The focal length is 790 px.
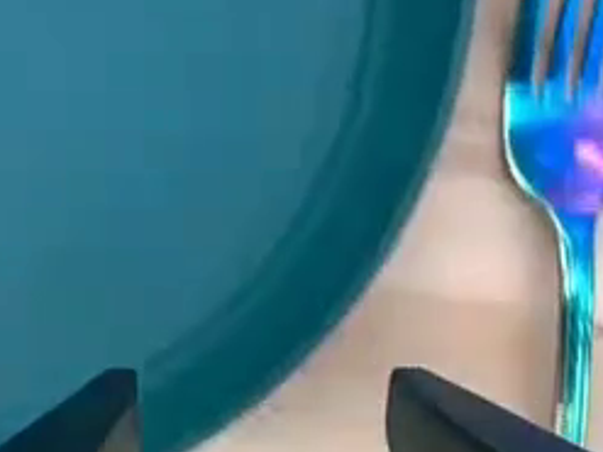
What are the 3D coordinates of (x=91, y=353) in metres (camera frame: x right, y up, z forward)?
(-0.043, -0.026, 0.157)

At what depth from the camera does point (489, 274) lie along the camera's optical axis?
0.538 ft

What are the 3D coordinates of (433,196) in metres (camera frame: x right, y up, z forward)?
(0.025, 0.006, 0.163)

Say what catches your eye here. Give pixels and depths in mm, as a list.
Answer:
- blue fork (584, 135): 161 mm

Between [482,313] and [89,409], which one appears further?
[482,313]

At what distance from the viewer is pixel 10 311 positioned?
0.513 feet

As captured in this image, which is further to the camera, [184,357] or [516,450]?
[184,357]

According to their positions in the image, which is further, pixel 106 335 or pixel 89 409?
pixel 106 335

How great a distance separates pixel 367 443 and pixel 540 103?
0.247 ft

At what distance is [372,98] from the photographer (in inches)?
6.17

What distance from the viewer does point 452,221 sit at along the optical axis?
0.535ft

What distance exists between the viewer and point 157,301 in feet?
0.52

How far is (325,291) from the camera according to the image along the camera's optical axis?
147 mm

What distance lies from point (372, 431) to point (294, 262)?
39mm

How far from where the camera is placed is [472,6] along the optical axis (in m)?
0.14

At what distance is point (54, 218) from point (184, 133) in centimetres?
3.2

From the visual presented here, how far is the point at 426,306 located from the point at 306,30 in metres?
0.06

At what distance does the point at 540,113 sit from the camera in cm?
16.1
